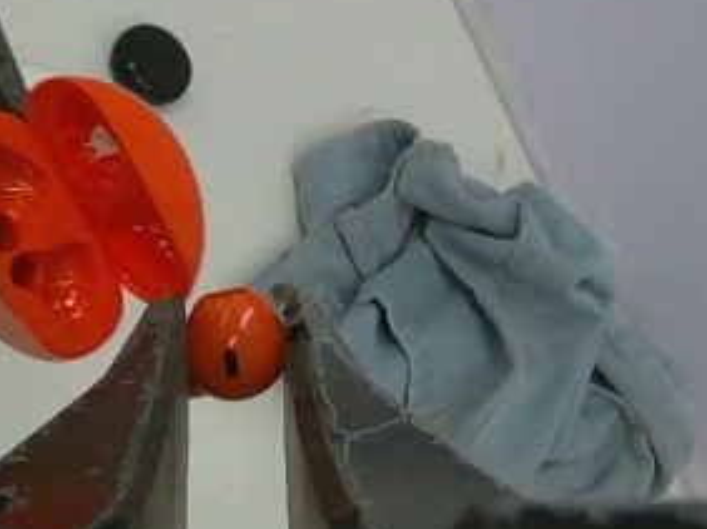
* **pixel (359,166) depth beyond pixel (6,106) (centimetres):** 43.4
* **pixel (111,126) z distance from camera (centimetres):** 16.1
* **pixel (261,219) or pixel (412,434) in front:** pixel (412,434)
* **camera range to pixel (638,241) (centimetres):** 72.9
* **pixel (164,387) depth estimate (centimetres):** 10.6
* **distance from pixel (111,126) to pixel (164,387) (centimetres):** 7.0
